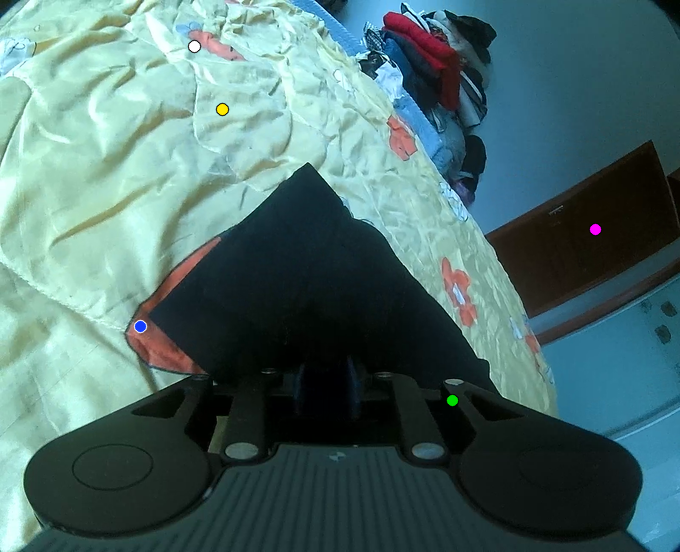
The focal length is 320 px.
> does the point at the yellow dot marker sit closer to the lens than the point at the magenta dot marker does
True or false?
True
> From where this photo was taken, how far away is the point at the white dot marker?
Around 20.1 centimeters.
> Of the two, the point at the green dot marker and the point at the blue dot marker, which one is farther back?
The point at the blue dot marker is further.
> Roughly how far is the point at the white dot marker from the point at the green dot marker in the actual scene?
They're about 31.9 centimeters apart.
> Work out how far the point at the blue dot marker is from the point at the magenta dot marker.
Roughly 275.0 centimeters.
